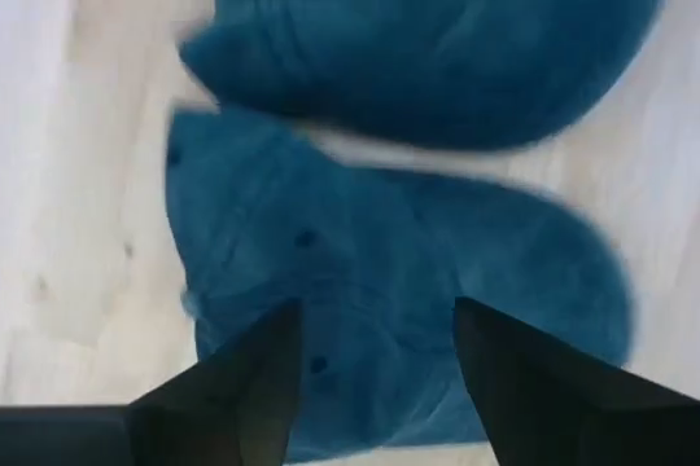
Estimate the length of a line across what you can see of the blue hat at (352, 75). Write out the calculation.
Actual span: about 18.9 cm
Opposite edges: (197, 75), (618, 75)
Apparent span = 618 - 197 = 421 px
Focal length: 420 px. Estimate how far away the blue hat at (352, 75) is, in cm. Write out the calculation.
Distance = focal length * actual span / apparent span = 420 * 18.9 / 421 = 18.9 cm
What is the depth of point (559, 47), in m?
0.18
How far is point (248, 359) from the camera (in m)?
0.07
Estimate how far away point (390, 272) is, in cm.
16.3
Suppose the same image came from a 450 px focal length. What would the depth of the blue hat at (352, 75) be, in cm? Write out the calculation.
Distance = focal length * actual span / apparent span = 450 * 18.9 / 421 = 20.2 cm
